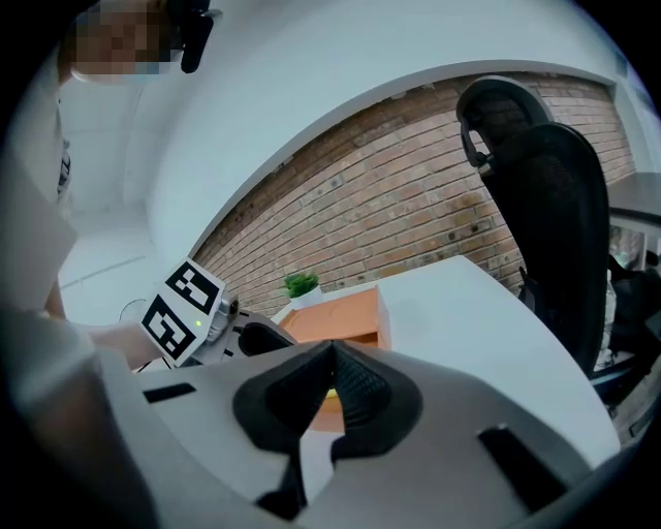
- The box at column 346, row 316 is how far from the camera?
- 290 mm.
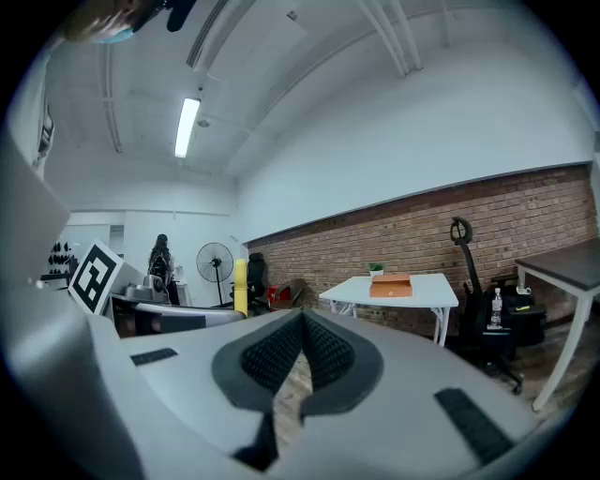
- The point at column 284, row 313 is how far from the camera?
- 99 mm.
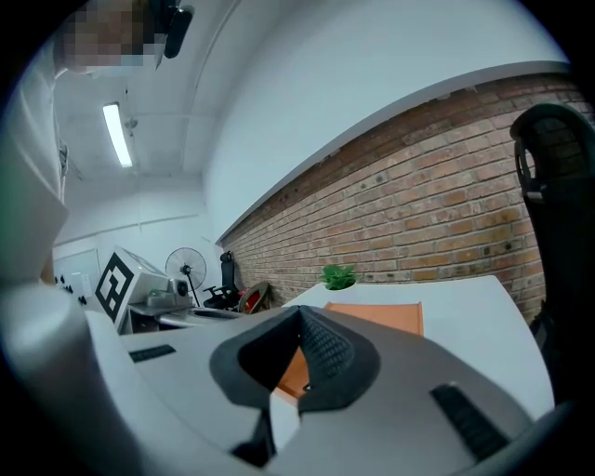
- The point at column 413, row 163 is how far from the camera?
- 470 mm.
